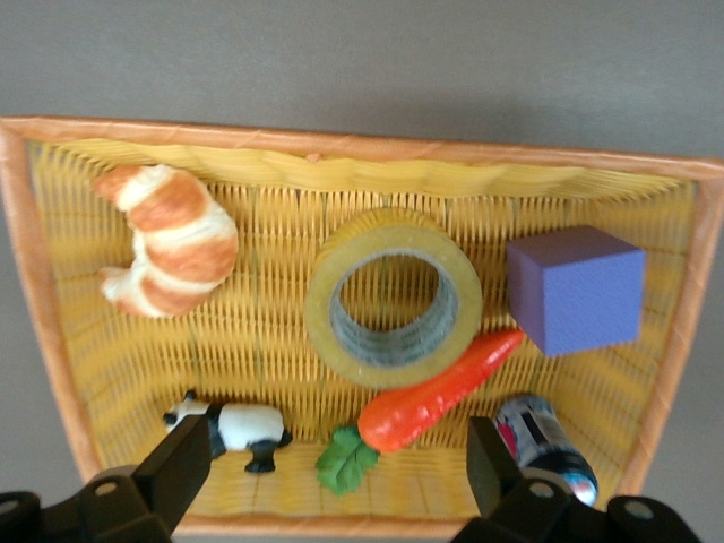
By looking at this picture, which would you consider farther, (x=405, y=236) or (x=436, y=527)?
(x=436, y=527)

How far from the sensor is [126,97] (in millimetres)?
272

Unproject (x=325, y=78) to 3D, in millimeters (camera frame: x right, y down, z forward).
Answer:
(-25, -124, 274)

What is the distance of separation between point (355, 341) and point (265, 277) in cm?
7.9

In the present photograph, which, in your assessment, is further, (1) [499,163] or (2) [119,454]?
(2) [119,454]

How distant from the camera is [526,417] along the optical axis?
332 millimetres

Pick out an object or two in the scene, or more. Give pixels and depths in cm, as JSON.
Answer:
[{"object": "tape", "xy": [393, 296], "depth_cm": 32.8}]

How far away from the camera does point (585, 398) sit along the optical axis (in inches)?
13.50

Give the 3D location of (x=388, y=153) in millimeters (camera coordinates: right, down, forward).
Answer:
(12, -65, 232)

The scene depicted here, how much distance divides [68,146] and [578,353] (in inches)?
14.54

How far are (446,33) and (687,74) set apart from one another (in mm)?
161

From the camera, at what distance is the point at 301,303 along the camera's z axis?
32.3 cm

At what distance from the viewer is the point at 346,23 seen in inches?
10.37

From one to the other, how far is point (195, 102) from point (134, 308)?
0.14 m

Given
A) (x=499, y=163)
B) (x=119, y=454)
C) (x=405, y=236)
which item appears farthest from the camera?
(x=119, y=454)

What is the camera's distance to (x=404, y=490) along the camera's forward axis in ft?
1.13

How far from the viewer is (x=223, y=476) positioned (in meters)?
0.34

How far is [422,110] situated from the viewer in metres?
0.28
